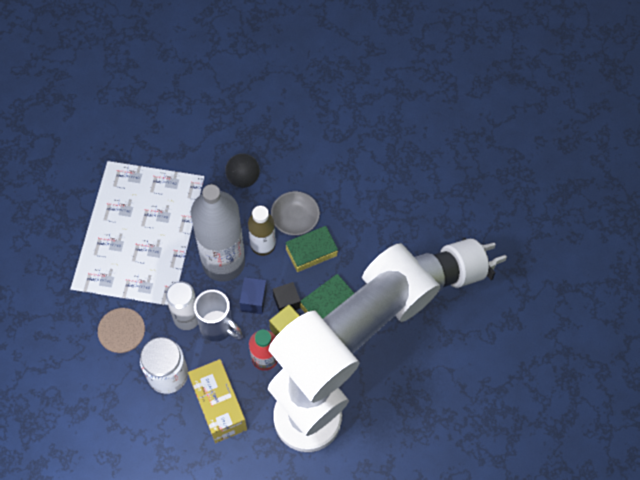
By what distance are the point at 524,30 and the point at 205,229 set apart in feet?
3.12

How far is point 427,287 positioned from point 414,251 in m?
0.28

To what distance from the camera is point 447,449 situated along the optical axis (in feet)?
6.11

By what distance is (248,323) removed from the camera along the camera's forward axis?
1958 mm

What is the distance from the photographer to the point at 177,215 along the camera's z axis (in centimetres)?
205.2

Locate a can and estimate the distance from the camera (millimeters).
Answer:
(182, 305), 1829 millimeters

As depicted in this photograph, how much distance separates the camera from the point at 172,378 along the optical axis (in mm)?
1819

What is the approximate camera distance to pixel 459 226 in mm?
2054

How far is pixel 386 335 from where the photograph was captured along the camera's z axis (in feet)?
6.41

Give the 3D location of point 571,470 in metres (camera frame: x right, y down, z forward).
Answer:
(0.472, 0.433, 1.850)

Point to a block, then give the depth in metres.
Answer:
[286,297], 1.936 metres

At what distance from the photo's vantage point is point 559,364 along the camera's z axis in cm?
193.5

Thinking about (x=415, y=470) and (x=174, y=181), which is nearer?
(x=415, y=470)

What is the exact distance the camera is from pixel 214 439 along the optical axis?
6.000 ft

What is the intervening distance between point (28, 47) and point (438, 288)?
1100mm

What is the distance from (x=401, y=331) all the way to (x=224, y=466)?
1.420 ft

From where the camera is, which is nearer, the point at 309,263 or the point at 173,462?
the point at 173,462

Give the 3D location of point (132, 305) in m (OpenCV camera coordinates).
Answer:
(-0.374, 0.131, 1.969)

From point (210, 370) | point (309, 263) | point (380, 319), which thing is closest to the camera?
point (380, 319)
